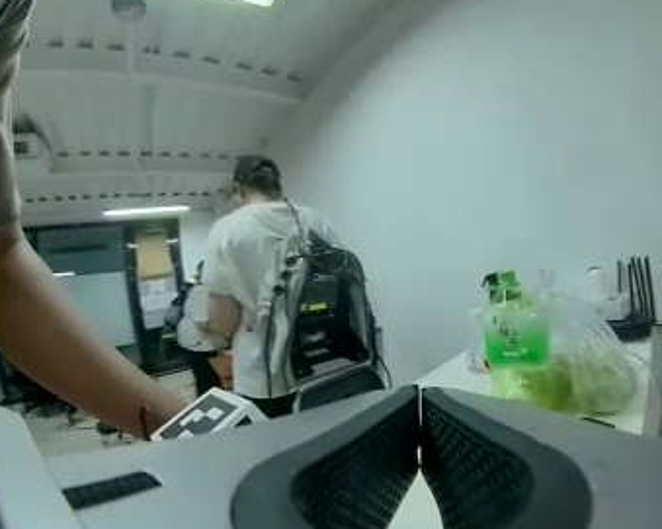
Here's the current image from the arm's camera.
Measured from the camera, the farther of the surface at (372, 110) and the surface at (161, 139) is the surface at (161, 139).
The camera's distance to the surface at (489, 194) comes out to 1.16 m.
From the camera's viewpoint, the closer of the surface at (350, 143) and the surface at (495, 129) is the surface at (495, 129).
From where the picture was taken, the surface at (549, 231) is about 0.94 m away.
From the lens, the surface at (217, 49) is about 2.05 m away.
